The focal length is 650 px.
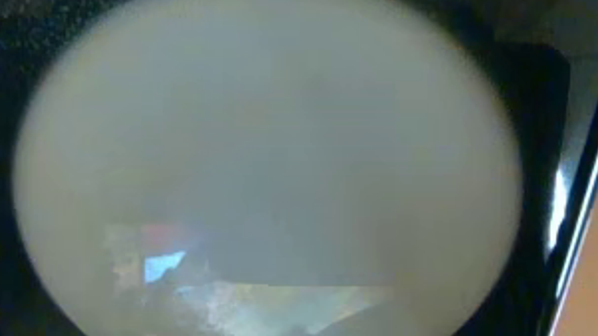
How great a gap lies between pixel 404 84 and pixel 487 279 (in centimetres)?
2.9

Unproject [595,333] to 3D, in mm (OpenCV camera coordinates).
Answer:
(423, 237, 936)

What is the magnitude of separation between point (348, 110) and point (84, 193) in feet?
0.10

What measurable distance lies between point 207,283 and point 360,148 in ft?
0.08

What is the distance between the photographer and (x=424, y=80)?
71mm

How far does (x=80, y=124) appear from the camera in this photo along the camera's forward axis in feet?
0.23

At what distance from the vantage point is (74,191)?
73 millimetres

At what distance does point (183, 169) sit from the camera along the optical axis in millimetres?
72

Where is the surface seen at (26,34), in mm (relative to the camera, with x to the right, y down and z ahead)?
(-28, -14, 66)

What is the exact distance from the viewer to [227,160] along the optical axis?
7.2cm

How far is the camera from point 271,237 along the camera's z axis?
3.02 inches

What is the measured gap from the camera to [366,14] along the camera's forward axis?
0.07 metres

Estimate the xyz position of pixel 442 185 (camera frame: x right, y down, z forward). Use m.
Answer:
(0.017, 0.002, 0.076)

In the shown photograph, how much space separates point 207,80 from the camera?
2.70 inches

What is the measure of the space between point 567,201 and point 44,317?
0.07 metres

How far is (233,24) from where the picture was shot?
67mm

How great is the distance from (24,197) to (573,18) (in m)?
0.06

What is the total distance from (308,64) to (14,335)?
51 millimetres
